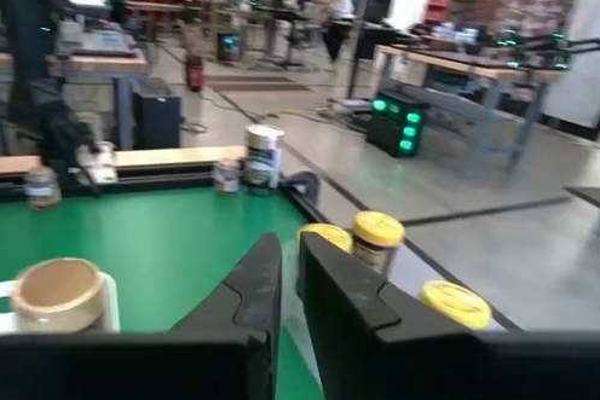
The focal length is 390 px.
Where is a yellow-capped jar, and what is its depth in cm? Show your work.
Pixel: (378, 229)
Edges: (353, 228), (396, 249)
Apparent size = sqrt((396 - 353)^2 + (249 - 228)^2) = 48 px
True size: about 4.6 cm
Depth = focal length * true size / apparent size = 390 * 4.6 / 48 = 37.4 cm
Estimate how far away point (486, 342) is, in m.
0.037
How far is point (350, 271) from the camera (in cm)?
8.0
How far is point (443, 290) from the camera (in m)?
0.310
